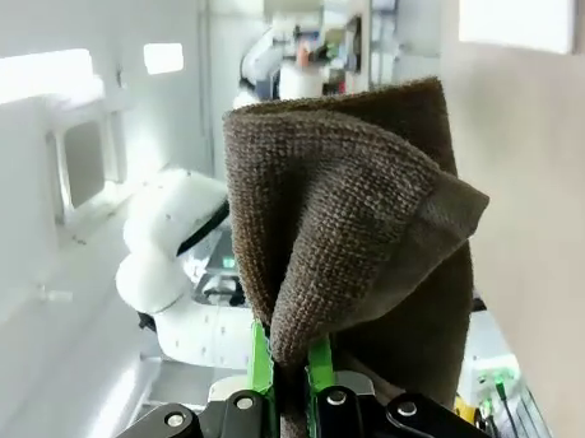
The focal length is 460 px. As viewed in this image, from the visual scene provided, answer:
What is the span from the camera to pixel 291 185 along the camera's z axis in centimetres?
12.2

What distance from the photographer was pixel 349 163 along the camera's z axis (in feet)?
0.378

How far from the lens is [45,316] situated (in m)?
2.356

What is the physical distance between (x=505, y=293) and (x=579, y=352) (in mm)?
182

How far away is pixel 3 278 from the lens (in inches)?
78.60

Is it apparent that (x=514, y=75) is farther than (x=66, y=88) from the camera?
No

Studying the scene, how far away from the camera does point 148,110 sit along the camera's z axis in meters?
3.893

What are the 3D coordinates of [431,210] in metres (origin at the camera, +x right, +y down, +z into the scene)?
(0.036, -0.002, 0.116)

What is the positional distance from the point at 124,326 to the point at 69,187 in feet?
4.243

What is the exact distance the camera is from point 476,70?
0.620 meters

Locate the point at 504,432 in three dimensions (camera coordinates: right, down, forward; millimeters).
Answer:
(372, 373, 698)

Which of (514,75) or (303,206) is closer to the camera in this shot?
(303,206)

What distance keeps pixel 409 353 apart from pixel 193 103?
17.518ft

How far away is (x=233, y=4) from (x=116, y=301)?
12.843ft

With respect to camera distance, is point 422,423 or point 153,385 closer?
point 422,423

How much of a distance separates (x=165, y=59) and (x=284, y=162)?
14.887ft

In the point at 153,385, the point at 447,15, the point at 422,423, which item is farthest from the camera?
the point at 153,385

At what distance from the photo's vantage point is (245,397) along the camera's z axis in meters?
0.102

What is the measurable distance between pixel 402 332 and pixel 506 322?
0.438 meters

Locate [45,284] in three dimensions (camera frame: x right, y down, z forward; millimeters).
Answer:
(-1395, 381, 2368)

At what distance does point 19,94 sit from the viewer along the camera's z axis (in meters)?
2.075

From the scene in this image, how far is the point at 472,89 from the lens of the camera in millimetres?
639

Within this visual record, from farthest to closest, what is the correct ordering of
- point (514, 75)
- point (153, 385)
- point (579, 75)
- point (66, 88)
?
point (153, 385) → point (66, 88) → point (514, 75) → point (579, 75)
